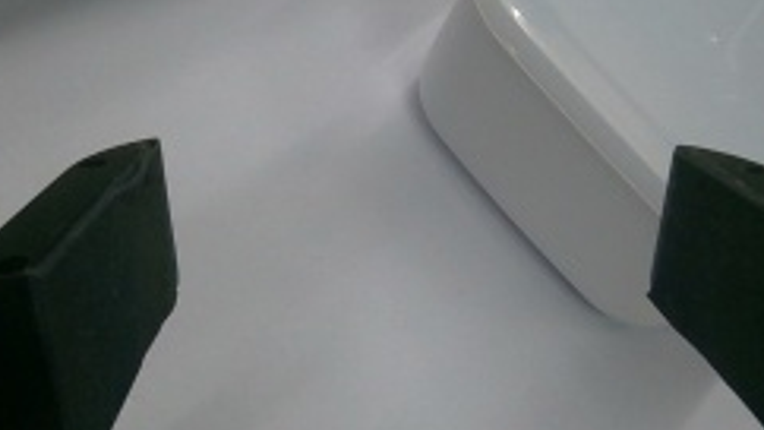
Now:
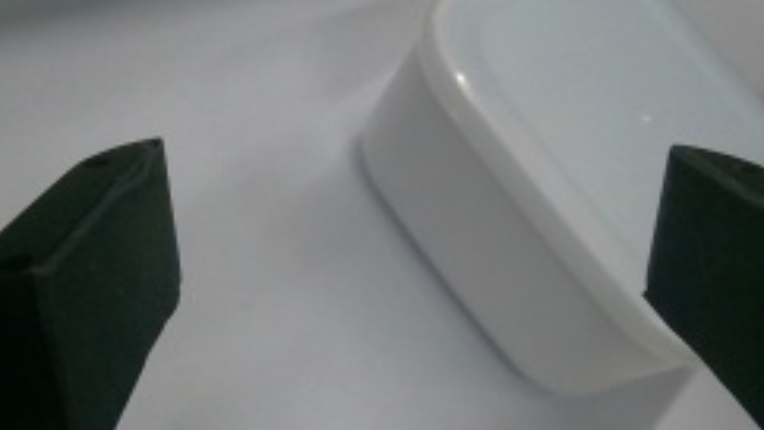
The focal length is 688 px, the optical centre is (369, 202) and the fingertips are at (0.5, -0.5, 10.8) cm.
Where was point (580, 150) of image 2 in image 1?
[645, 78]
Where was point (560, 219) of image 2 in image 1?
[628, 150]
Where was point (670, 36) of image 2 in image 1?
out of view
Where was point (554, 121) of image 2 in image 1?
[616, 49]
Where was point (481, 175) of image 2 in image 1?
[543, 111]
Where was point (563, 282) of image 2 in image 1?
[634, 214]
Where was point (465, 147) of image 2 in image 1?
[526, 83]
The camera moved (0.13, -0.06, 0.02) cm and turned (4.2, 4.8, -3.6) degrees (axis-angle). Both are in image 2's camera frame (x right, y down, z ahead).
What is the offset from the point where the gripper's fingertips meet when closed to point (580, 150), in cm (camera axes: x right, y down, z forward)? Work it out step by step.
Match in image 1: (645, 78)
Lens distortion: small
With the camera's turn undone = (645, 78) rotated by (-4.2, -4.8, 3.6) degrees = (583, 147)
Disparity in x = 583 - 580 = 3 px, too small to triangulate
Estimated depth: about 18.0 cm
Right of the camera = (x - centre x) * depth / focal length = (580 - 369) * 18.0 / 688 = 5.5 cm
Down from the camera = (y - centre y) * depth / focal length = (150 - 202) * 18.0 / 688 = -1.4 cm
Offset = (right, down, depth) - fingertips = (5.5, -1.4, 18.0) - (0.5, -0.5, 10.8) = (5.0, -0.9, 7.2) cm
Between the fingers? no
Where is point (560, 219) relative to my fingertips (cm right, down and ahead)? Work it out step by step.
Match in image 1: (628, 150)
Lens distortion: small
With the camera's turn undone = (628, 150) rotated by (-4.2, -4.8, 3.6) degrees = (565, 215)
Disparity in x = 565 - 560 = 5 px, too small to triangulate
Estimated depth: about 16.9 cm
Right of the camera = (x - centre x) * depth / focal length = (560 - 369) * 16.9 / 688 = 4.7 cm
Down from the camera = (y - centre y) * depth / focal length = (219 - 202) * 16.9 / 688 = 0.4 cm
Offset = (right, down, depth) - fingertips = (4.7, 0.4, 16.9) - (0.5, -0.5, 10.8) = (4.2, 0.9, 6.1) cm
Between the fingers? no
